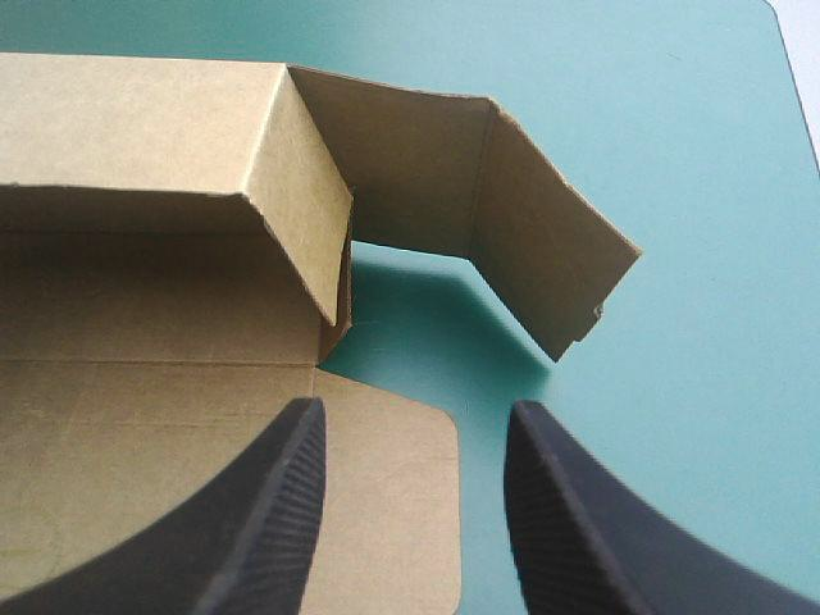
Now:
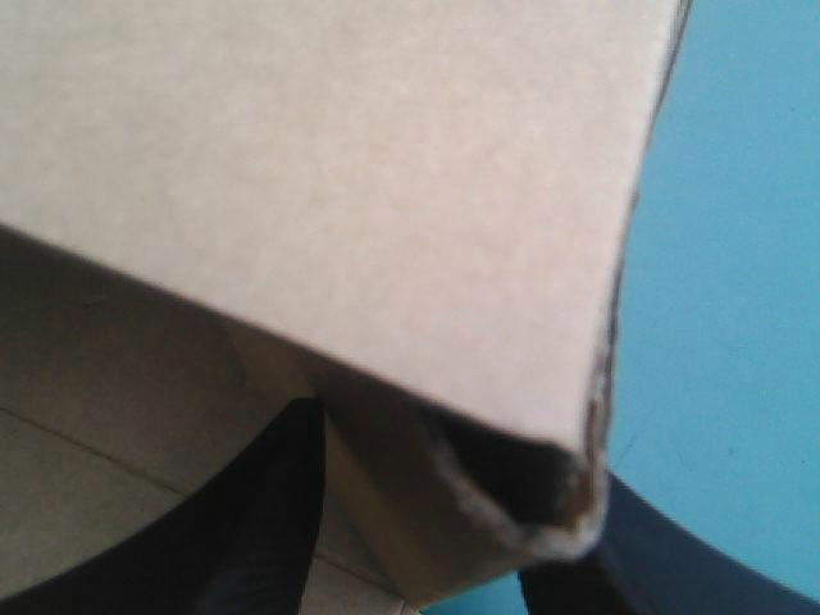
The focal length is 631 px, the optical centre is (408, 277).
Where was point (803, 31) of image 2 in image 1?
[415, 78]
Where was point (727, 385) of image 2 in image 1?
[409, 260]
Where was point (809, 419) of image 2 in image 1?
[449, 263]
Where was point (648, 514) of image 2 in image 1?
on the gripper
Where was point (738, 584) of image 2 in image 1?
on the gripper
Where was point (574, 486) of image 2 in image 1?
on the gripper
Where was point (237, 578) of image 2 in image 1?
on the gripper
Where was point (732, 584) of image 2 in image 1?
on the gripper
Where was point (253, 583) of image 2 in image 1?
on the gripper
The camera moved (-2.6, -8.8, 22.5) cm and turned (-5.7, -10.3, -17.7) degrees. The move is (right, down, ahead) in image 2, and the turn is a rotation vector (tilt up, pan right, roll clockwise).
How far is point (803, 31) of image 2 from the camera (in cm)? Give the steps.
In image 1: (415, 78)
Lens distortion: small
Without the rotation = (415, 78) rotated by (5.7, 10.3, 17.7) degrees = (606, 31)
Disparity in x = 606 - 803 = -197 px
Pixels from centre = 606 - 408 = 198 px
Depth = (focal length * move right - pixels from centre * move ahead) / disparity = (631 * (-2.6) - 198 * 22.5) / (-197) = (-1640.6 - 4455) / (-197) = -6095.6 / (-197) = 30.9 cm
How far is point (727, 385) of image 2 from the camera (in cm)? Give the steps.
In image 1: (409, 260)
Lens distortion: small
Without the rotation = (409, 260) rotated by (5.7, 10.3, 17.7) degrees = (538, 216)
Disparity in x = 538 - 727 = -189 px
Pixels from centre = 538 - 408 = 130 px
Depth = (focal length * move right - pixels from centre * move ahead) / disparity = (631 * (-2.6) - 130 * 22.5) / (-189) = (-1640.6 - 2925) / (-189) = -4565.6 / (-189) = 24.2 cm
